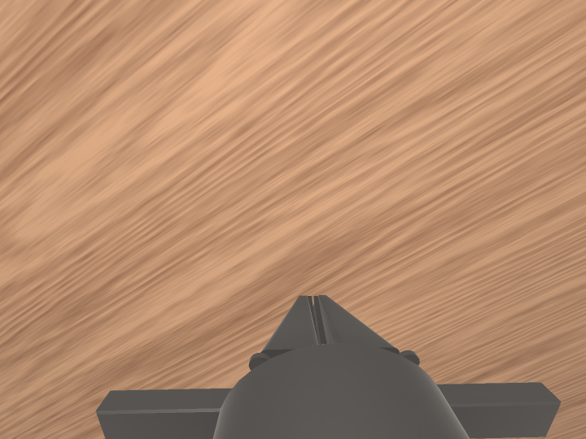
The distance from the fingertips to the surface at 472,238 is 82 mm.
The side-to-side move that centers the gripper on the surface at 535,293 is 126 mm to the right.
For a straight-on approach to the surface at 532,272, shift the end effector 118 mm to the right and 3 mm up.
